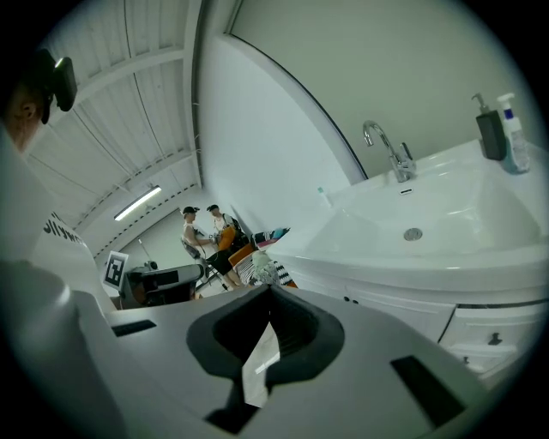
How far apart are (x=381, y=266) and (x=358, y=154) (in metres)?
0.745

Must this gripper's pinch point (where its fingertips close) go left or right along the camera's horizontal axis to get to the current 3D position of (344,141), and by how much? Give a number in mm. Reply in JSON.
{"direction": "right", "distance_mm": 445}

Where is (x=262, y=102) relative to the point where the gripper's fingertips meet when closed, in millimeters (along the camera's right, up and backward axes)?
(-60, 848, -586)

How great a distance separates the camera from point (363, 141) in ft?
1.902

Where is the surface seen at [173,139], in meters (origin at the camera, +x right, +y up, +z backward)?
(-1.808, 1.481, -1.791)

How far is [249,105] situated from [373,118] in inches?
33.28

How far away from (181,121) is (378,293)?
2.872 meters

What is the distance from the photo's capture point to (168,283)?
16.2cm

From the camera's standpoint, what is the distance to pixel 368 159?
0.620m

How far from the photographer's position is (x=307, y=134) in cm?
63.4

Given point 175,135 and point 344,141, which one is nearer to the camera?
point 344,141

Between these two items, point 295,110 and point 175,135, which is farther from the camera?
point 175,135

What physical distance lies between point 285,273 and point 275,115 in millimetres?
1129

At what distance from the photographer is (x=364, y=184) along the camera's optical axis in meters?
0.542

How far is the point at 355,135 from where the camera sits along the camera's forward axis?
595 millimetres

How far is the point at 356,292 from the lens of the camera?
12.29 inches

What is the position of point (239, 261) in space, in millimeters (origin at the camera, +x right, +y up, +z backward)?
(-603, -745, -2263)

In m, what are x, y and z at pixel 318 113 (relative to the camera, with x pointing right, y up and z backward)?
(0.274, 0.638, -0.620)

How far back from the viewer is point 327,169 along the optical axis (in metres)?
0.672

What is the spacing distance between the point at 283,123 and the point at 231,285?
216.5 cm

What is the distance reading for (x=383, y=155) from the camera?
21.18 inches

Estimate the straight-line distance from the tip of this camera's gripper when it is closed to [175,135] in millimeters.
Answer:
2852

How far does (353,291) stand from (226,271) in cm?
193.9
